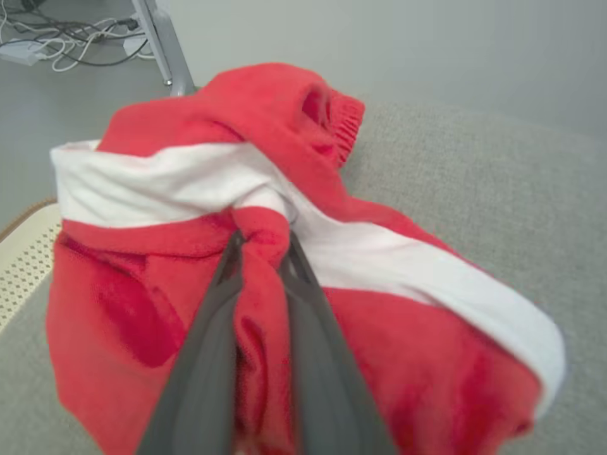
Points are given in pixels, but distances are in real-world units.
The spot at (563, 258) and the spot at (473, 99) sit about 0.401m from each other.
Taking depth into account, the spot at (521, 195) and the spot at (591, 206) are 0.033m apart.
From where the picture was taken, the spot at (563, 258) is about 0.149m away.
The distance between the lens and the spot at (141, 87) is 0.837m.
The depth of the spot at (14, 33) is 1.037m.
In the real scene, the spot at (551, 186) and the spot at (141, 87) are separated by 0.972m, point to point.
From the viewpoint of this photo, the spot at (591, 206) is 0.165m away.
